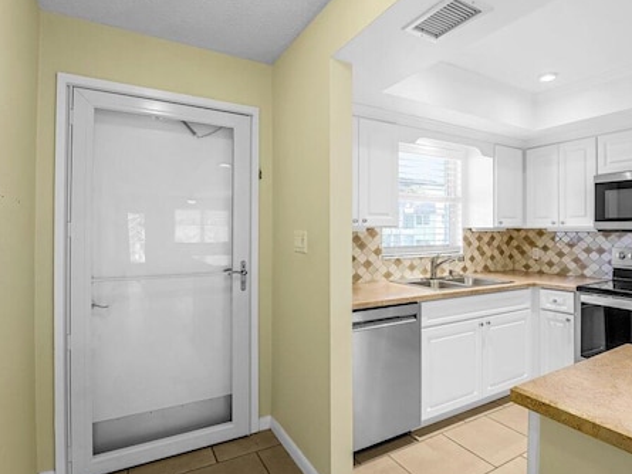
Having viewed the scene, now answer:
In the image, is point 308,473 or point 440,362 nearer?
point 308,473

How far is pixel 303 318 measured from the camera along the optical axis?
2.29 metres

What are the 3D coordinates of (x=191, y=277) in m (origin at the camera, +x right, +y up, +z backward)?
(-0.76, -0.25, -2.58)

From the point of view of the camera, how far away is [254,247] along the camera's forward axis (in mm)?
2686

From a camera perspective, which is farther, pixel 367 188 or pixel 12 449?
pixel 367 188

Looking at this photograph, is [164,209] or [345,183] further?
[164,209]

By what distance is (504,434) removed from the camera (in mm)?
2476

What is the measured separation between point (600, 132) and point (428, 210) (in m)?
1.53

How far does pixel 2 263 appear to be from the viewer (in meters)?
1.65

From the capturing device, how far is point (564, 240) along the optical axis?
3.49 m

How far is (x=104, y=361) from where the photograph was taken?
2419 mm

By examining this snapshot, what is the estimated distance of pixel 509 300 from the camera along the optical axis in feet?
9.55

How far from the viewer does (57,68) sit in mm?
2240

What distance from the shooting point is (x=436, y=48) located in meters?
1.79

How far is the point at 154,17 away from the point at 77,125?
0.72 meters

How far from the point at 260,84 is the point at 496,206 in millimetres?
2249

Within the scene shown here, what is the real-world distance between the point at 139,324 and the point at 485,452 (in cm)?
221

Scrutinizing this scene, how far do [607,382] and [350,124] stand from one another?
155 centimetres

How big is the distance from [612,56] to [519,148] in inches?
49.0

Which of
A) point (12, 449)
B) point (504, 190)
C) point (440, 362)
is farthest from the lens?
point (504, 190)

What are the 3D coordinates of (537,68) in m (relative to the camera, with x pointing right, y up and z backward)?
(1.62, 1.23, -2.65)

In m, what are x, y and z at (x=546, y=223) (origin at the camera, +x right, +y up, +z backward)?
(2.11, 0.13, -3.36)

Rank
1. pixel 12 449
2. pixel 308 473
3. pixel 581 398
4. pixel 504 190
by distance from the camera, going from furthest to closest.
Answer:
pixel 504 190
pixel 308 473
pixel 12 449
pixel 581 398
